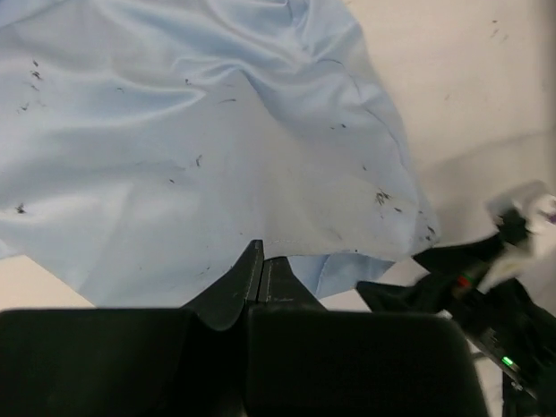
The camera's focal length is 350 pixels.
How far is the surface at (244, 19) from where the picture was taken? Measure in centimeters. Somewhere near 33.2cm.
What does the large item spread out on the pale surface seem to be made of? It seems to be made of a thin, smooth fabric with a slight sheen.
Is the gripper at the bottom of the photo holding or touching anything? Nothing clearly held; its tips overlap the fabric's edge
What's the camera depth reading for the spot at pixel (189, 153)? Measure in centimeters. Around 34.1cm.
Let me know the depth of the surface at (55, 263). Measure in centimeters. Its depth is about 34.7cm.
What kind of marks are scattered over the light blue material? Small dark specks and short strands
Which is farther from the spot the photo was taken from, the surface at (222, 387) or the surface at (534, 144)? That would be the surface at (534, 144).
